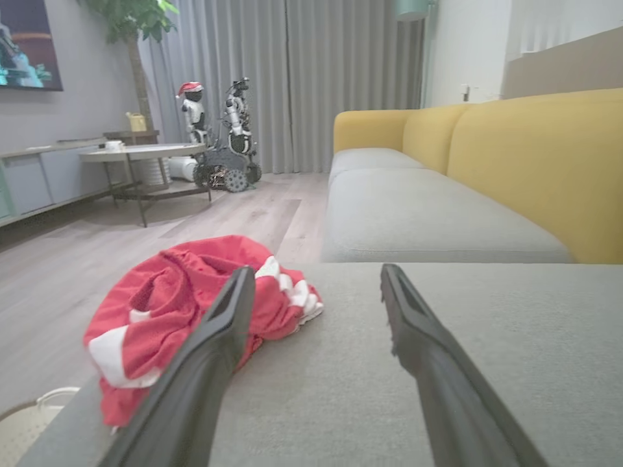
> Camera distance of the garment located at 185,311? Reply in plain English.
Maybe 29.4 centimetres.
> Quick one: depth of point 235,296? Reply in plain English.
That's 8.7 centimetres.
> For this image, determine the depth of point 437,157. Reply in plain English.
I'd say 178.9 centimetres.
